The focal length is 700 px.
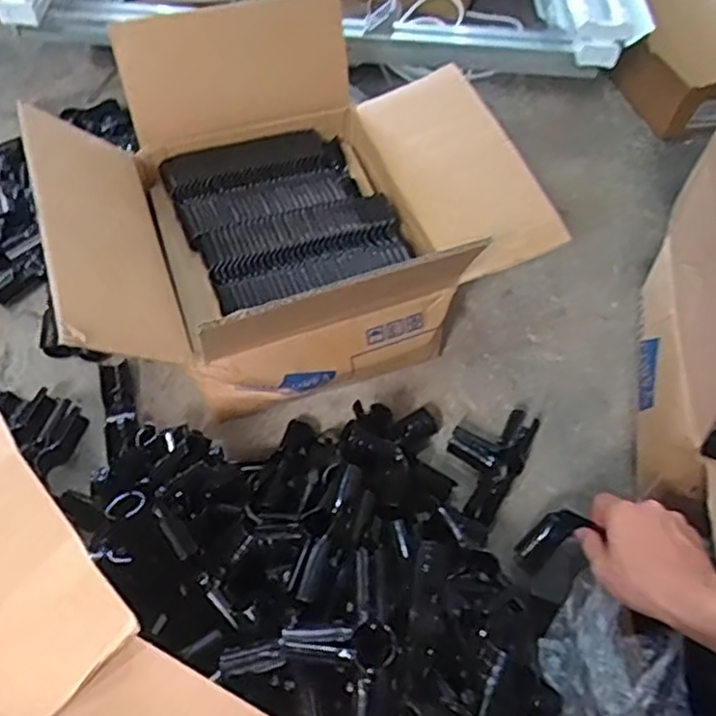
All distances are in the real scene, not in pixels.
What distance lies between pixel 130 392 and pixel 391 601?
1.286 ft

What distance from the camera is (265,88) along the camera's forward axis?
0.818 metres

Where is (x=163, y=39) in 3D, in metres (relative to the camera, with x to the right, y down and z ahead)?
(-0.215, -0.352, 0.760)

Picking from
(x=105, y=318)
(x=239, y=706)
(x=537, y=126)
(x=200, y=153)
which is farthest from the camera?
(x=537, y=126)

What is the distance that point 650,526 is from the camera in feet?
1.850

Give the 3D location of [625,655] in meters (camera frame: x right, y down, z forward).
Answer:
(0.215, 0.239, 0.567)

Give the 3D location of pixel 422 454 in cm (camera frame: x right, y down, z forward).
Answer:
(6.7, 10.1, 73.1)

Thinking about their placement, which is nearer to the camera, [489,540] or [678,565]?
[678,565]

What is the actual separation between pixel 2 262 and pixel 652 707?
0.810 metres

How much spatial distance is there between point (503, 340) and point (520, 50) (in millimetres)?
419

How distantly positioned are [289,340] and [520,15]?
30.48 inches

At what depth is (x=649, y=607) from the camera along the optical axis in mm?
544

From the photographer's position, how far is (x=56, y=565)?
0.526m

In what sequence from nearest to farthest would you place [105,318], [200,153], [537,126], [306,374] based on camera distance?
[105,318] → [306,374] → [200,153] → [537,126]

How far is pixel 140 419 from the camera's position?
75.9 centimetres

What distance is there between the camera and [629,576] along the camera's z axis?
1.827 feet

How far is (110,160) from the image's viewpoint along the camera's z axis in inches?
29.45

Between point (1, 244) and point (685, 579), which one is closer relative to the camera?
point (685, 579)

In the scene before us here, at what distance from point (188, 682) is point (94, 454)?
0.300m

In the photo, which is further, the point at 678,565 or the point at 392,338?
the point at 392,338

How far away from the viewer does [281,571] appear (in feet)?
1.975

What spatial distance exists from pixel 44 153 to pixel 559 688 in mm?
682

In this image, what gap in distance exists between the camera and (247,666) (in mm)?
533
